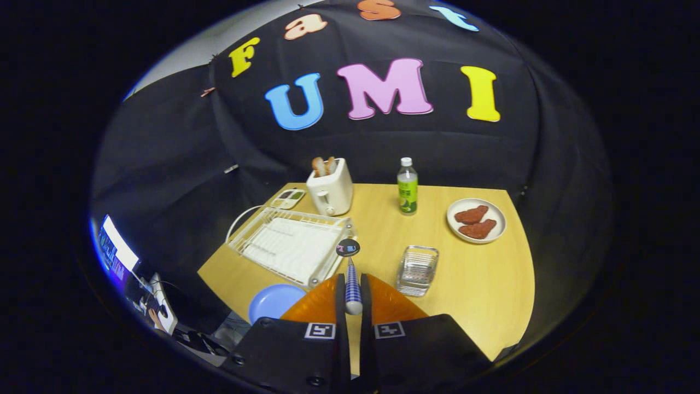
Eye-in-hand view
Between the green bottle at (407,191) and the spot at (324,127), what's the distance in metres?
0.511 m
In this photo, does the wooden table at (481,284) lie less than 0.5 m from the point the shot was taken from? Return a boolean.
True
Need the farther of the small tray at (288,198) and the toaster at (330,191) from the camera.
The small tray
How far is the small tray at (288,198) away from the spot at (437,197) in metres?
0.649 m
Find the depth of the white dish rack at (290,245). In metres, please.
0.557 m
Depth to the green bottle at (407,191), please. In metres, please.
0.520 m
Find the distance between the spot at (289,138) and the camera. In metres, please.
0.821 m
